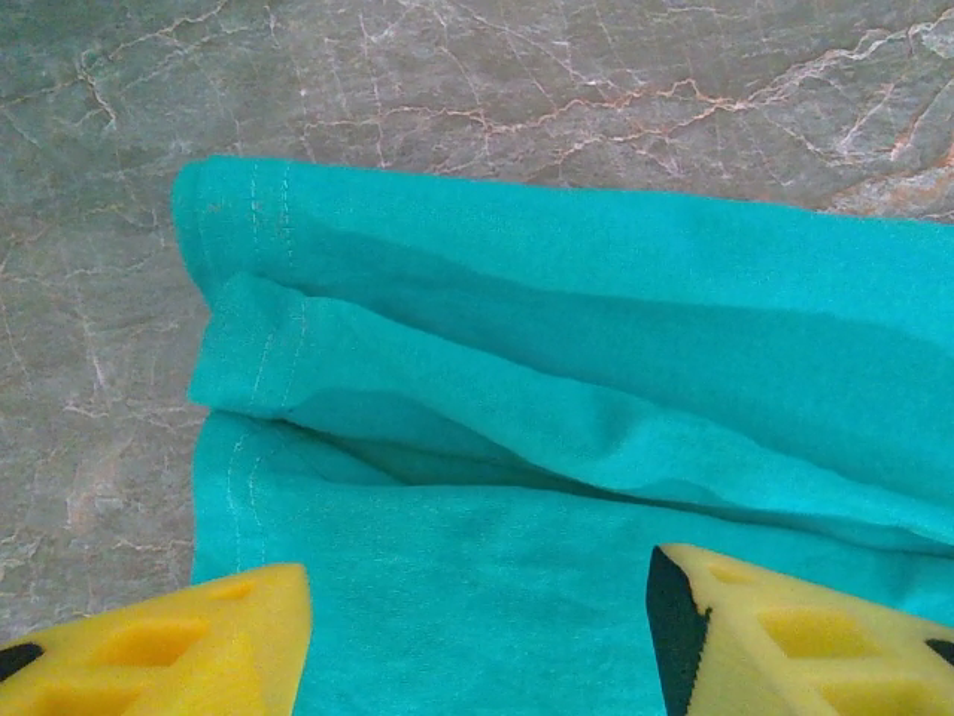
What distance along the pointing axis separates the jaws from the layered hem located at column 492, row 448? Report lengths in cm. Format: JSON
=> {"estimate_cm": 4.5}
